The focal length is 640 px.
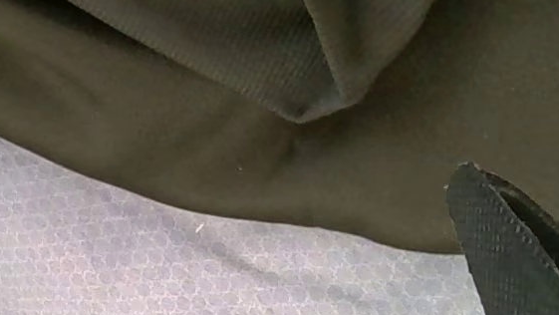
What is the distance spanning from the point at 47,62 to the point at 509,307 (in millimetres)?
170

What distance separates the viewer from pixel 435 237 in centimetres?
21.4

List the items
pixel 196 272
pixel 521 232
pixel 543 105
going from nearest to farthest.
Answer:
pixel 521 232 < pixel 543 105 < pixel 196 272

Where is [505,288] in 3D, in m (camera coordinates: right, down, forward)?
(0.033, 0.020, 0.105)

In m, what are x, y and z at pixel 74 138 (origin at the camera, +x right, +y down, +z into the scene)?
(-0.075, -0.007, 0.224)

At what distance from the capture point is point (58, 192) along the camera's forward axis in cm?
27.8

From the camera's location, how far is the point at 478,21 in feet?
0.652

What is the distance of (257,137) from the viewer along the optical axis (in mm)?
223

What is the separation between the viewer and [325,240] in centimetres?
26.1

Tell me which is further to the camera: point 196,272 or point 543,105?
point 196,272

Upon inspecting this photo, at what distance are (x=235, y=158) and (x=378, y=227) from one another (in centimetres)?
5.3

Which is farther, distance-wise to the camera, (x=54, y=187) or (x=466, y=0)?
(x=54, y=187)

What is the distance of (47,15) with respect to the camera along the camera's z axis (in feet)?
0.655

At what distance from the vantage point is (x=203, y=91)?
0.212 m

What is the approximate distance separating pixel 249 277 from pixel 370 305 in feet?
0.163

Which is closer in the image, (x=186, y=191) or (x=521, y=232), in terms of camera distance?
(x=521, y=232)

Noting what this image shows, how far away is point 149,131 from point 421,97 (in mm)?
88

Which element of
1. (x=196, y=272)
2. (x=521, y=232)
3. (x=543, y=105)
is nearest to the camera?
(x=521, y=232)

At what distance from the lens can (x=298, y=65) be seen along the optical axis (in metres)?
0.193

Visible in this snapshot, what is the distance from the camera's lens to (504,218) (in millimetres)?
106

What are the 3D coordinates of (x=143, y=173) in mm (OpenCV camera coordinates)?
(-49, 6, 228)

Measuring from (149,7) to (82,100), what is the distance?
1.78 inches

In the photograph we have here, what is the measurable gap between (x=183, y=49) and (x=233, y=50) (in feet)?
0.050
